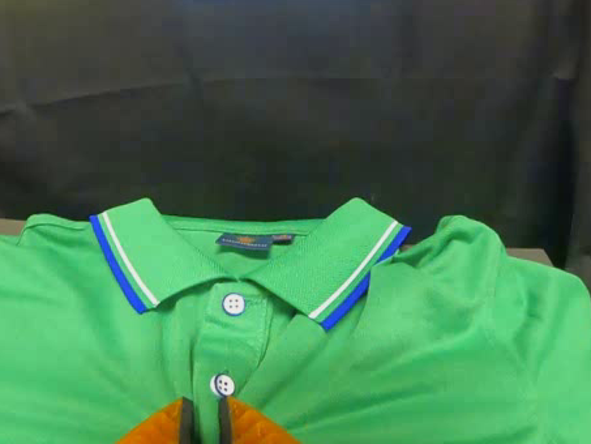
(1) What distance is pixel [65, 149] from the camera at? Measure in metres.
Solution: Approx. 0.686 m
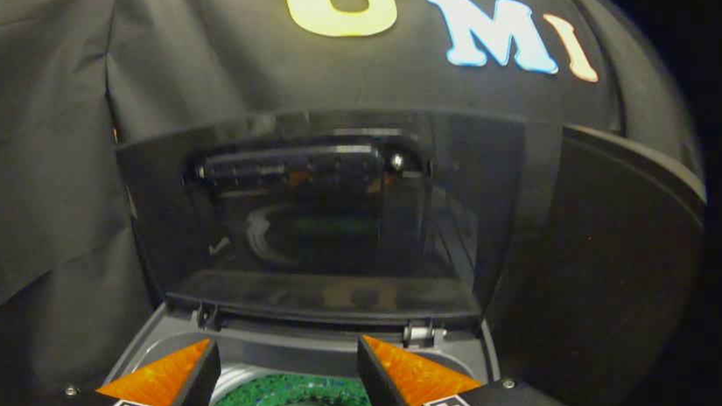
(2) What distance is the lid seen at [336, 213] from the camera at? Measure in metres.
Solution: Approx. 0.219 m
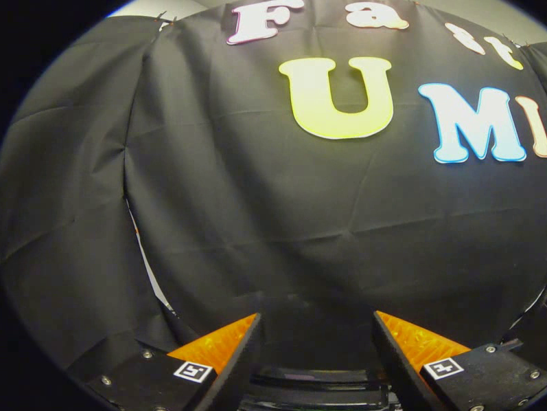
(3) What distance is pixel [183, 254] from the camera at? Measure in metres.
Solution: Approx. 0.566 m
